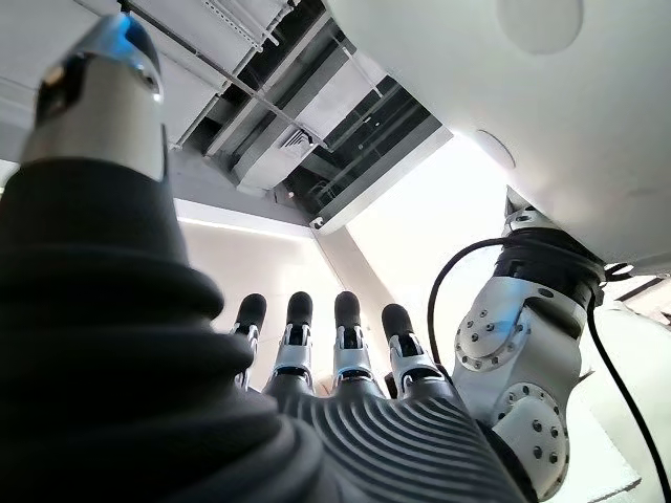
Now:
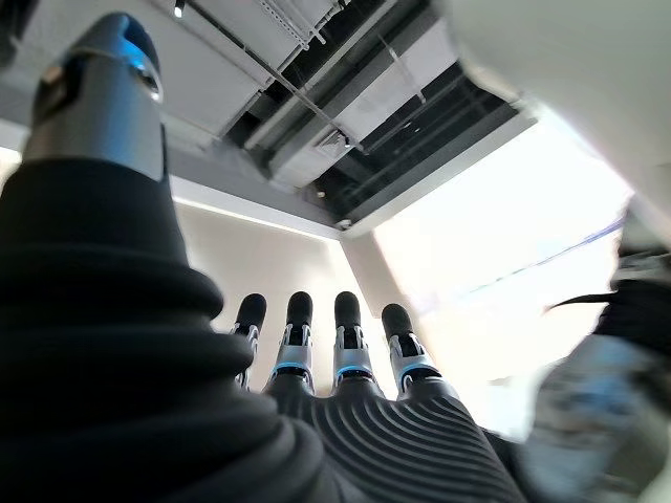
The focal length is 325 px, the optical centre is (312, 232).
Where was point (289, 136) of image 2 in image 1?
[252, 139]
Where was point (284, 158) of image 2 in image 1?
[250, 162]
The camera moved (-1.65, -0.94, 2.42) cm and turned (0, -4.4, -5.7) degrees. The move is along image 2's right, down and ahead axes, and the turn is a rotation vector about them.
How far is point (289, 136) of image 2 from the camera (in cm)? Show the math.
Match in image 1: (252, 139)
Lens distortion: small
With the camera's turn undone = (252, 139) rotated by (0, 4.4, 5.7) degrees = (287, 136)
Parallax in x = 287 - 289 = -2 px, too small to triangulate
Estimated depth ≈ 331.3 cm
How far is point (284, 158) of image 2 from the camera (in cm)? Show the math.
Match in image 1: (250, 162)
Lens distortion: small
With the camera's turn undone = (250, 162) rotated by (0, 4.4, 5.7) degrees = (283, 158)
Parallax in x = 283 - 284 = -1 px, too small to triangulate
Estimated depth ≈ 327.5 cm
